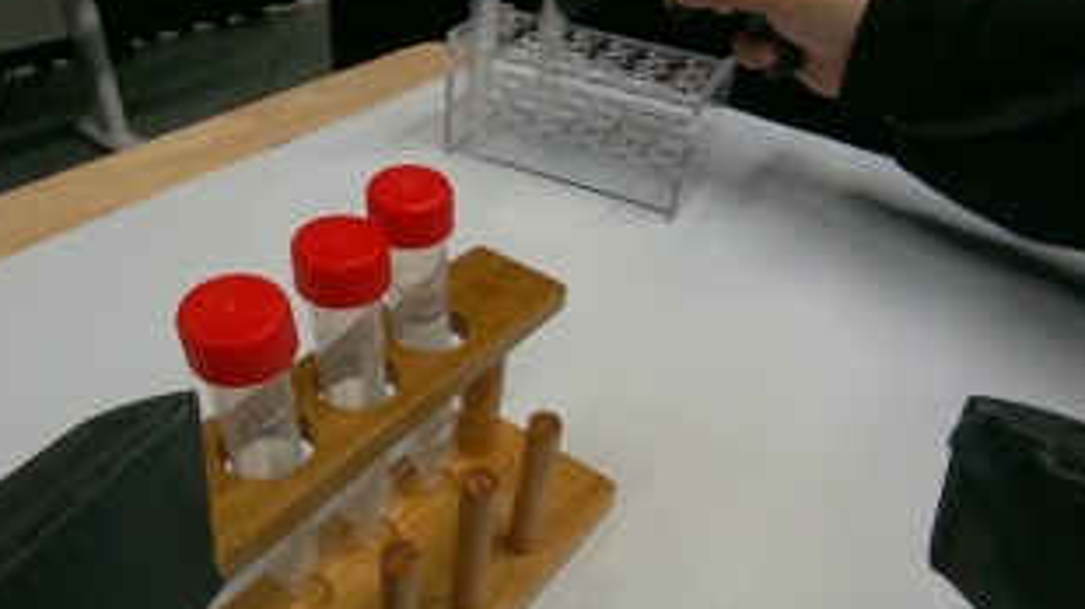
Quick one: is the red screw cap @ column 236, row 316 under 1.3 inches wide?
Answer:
Yep.
